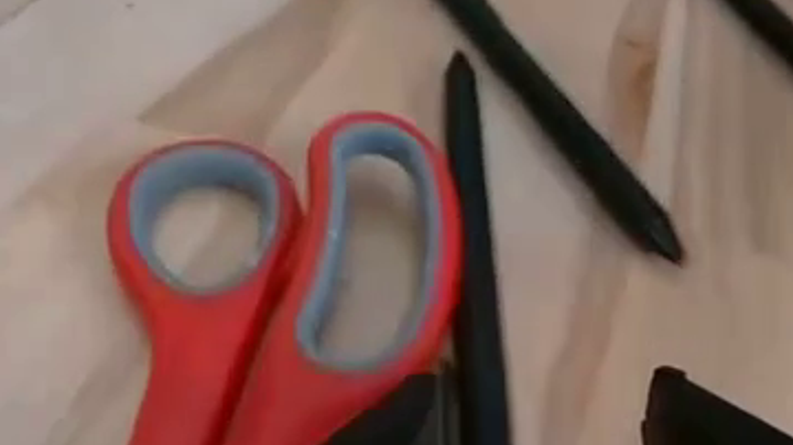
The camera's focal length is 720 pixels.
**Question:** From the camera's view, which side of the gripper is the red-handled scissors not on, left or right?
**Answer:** right

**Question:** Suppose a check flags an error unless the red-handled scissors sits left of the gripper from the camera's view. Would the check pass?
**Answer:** yes

